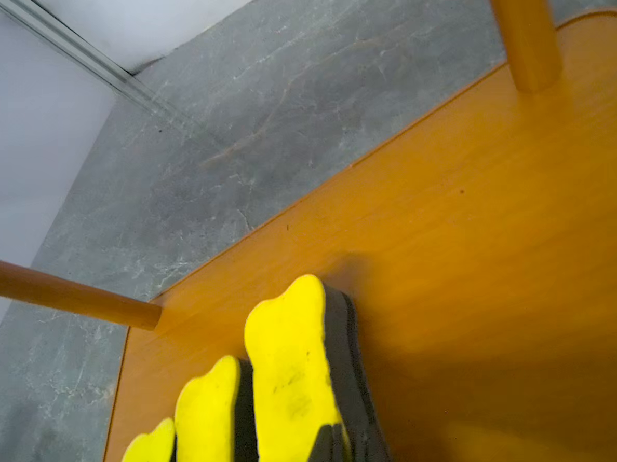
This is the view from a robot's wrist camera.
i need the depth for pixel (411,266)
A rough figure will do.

124mm

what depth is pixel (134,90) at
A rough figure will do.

568mm

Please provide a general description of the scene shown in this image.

Three yellow objects with dark sides, resembling board erasers, are lined up on an orange-brown wooden surface. Wooden posts rise from the surface near its edge. Beyond it lies a grey, marble-patterned surface with pale panels at the upper left.

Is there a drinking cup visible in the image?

No, there is no drinking cup visible in the image.

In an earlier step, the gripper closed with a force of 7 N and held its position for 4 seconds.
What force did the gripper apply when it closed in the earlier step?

7 N

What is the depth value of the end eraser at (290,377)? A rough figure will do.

109mm

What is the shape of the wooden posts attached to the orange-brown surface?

Cylindrical

